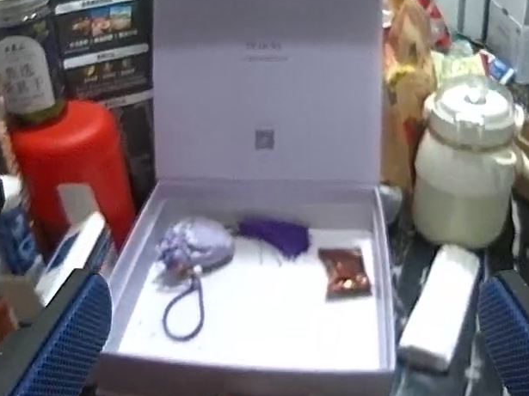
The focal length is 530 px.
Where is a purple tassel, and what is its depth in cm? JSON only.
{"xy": [289, 240], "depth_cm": 51.1}
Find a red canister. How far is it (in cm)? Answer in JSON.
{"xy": [79, 147], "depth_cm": 41.4}
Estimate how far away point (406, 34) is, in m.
0.492
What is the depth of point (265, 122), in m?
0.506
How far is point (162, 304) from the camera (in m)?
0.443
